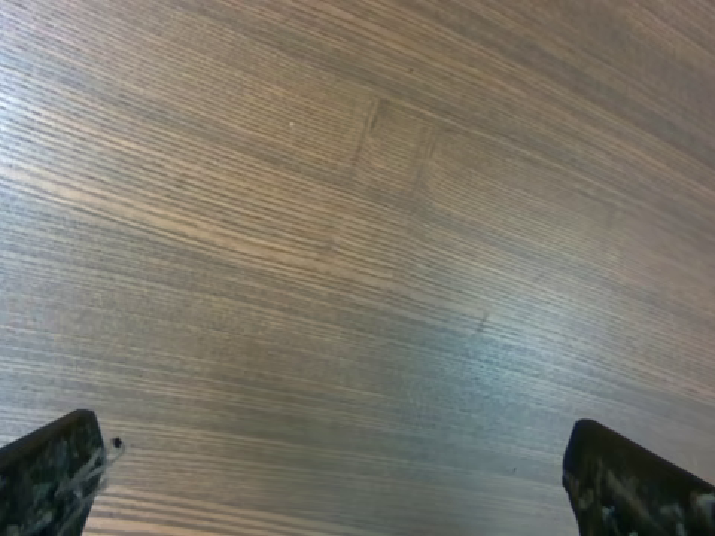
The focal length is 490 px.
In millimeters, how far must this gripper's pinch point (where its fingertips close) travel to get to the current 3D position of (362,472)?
189

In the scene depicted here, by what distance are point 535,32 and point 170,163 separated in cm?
21.0

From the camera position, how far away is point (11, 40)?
7.44 inches

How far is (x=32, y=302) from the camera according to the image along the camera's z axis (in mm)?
202

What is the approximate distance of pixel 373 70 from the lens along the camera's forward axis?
0.795 feet

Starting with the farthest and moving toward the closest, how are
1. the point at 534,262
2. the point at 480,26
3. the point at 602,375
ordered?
the point at 602,375 → the point at 534,262 → the point at 480,26

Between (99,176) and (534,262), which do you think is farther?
(534,262)

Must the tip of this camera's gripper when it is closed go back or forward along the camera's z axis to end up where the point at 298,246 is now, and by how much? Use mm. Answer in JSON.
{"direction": "forward", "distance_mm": 144}

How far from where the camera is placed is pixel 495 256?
28.0cm

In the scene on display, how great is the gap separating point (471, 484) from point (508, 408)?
5.1 cm

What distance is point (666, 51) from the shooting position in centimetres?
30.6

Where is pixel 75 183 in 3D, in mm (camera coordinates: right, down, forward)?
(-122, -36, 203)

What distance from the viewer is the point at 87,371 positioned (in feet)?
0.70

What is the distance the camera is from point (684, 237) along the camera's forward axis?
1.082ft

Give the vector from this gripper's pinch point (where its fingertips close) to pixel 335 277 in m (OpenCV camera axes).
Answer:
(-0.007, -0.029, 0.153)

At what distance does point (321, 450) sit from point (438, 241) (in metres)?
0.13

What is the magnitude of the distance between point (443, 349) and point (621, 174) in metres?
0.16

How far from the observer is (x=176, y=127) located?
0.702 feet

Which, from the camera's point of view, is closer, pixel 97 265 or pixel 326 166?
pixel 97 265

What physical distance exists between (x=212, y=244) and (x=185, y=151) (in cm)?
4.4

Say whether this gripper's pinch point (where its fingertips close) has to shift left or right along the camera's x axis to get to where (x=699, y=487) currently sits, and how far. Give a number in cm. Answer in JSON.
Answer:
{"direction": "right", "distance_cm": 5.2}

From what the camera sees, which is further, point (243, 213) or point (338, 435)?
point (338, 435)

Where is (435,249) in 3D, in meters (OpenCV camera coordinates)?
(0.042, -0.010, 0.266)

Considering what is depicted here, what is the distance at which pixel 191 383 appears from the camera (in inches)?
9.02

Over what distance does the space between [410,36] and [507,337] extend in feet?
0.58

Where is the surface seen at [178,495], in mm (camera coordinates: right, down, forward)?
(-88, 112, 233)

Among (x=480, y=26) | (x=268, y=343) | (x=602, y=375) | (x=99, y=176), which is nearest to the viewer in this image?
(x=99, y=176)
